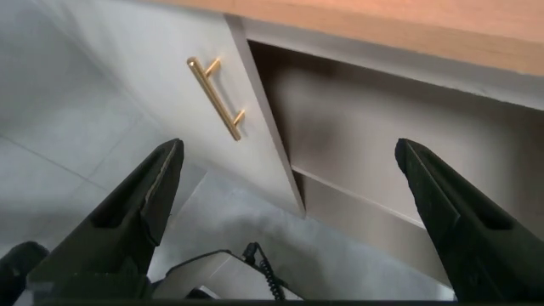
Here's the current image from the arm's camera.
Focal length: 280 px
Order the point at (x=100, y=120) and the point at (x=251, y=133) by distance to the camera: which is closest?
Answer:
The point at (x=251, y=133).
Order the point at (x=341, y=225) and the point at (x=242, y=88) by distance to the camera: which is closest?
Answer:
The point at (x=242, y=88).
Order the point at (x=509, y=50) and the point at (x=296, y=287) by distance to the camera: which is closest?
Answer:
The point at (x=509, y=50).
